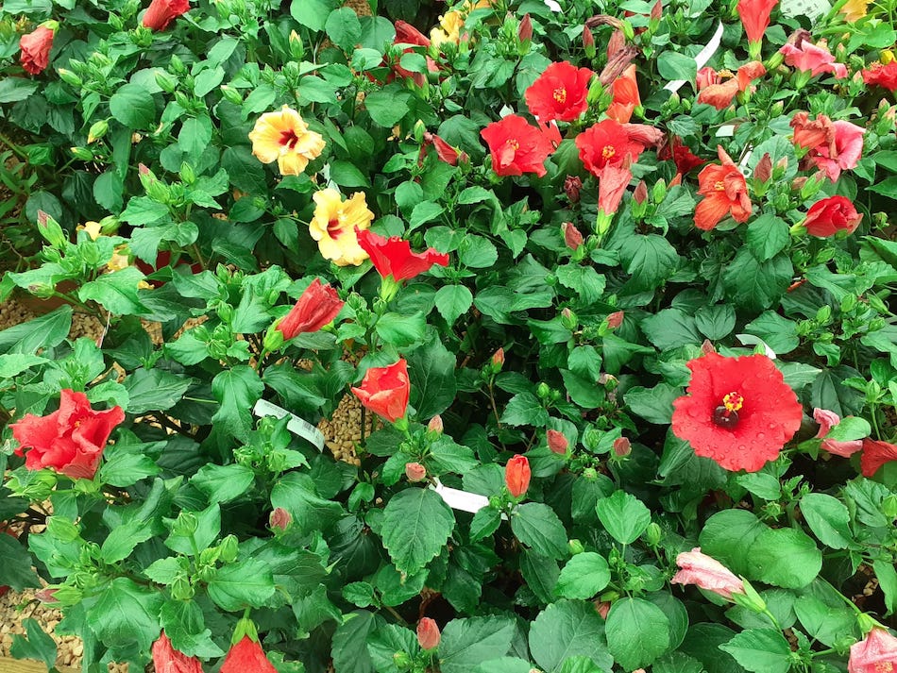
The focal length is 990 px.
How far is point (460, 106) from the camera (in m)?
1.261
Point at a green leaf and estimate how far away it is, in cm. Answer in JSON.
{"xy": [415, 528], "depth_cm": 94.1}
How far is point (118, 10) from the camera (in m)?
1.309
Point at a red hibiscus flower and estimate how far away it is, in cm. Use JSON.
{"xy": [736, 411], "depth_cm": 94.4}
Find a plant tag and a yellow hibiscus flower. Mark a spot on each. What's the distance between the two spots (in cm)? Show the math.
Plant tag: at (461, 498), depth ≈ 97.9 cm
Yellow hibiscus flower: at (340, 226), depth ≈ 115.9 cm
Offset in the image plane ≈ 32.1 cm
Depth offset = 115.9 - 97.9 = 18.0 cm
Total distance = sqrt(offset in the image plane^2 + depth offset^2) = sqrt(32.1^2 + 18.0^2) = 36.8 cm
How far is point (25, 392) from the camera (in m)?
0.942
